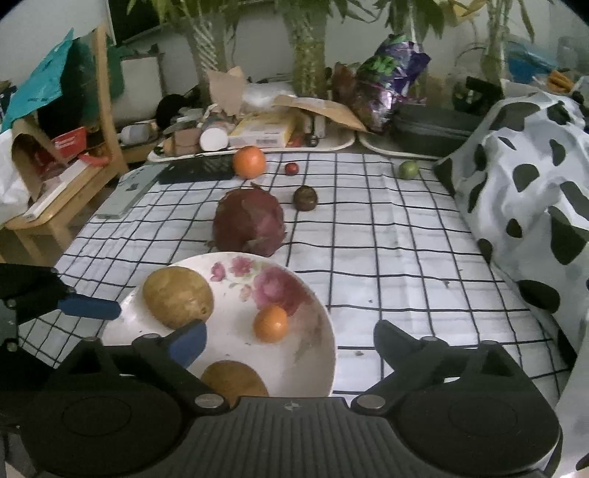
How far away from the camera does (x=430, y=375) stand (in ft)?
0.211

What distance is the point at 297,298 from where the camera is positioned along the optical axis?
226mm

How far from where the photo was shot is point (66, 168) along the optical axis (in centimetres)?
60.2

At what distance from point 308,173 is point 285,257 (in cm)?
17.9

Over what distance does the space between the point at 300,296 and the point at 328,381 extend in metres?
0.079

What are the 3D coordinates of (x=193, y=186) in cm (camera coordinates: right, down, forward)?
(-16.1, -11.3, 41.9)

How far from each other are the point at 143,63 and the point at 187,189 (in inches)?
31.80

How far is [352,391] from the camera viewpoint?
0.186 metres

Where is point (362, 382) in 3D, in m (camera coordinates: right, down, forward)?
(0.054, 0.096, 0.190)

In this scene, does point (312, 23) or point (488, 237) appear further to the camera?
point (312, 23)

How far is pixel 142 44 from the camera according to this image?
0.808m

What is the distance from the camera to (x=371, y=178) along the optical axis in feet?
1.271

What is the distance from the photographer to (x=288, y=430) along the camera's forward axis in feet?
0.156

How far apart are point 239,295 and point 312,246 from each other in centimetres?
9.6

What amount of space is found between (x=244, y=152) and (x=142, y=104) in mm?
781

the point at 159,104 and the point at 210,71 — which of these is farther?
the point at 159,104

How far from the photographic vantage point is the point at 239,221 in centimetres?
24.5

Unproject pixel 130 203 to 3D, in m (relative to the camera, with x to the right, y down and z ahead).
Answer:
(-0.270, -0.088, 0.399)

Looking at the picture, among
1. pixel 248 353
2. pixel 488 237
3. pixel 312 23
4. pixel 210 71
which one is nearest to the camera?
pixel 248 353

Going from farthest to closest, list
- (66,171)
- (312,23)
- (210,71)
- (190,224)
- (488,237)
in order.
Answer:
(66,171)
(210,71)
(312,23)
(190,224)
(488,237)

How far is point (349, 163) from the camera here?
1.383 feet

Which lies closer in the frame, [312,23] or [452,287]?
[452,287]

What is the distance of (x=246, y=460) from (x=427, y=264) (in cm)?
27.3
